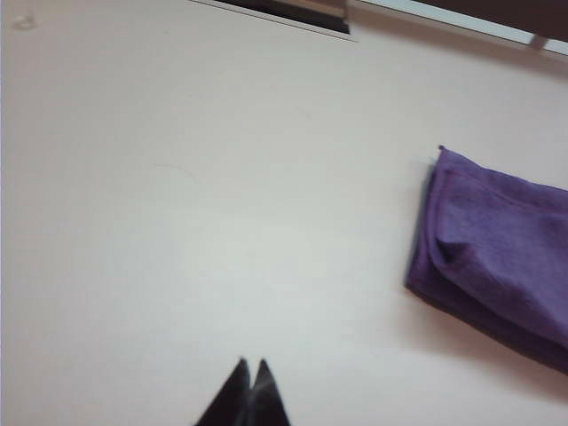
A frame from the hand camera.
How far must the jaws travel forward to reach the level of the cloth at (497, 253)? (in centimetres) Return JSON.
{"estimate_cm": 16.0}
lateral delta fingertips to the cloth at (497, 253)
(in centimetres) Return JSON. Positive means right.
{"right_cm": 14.5}
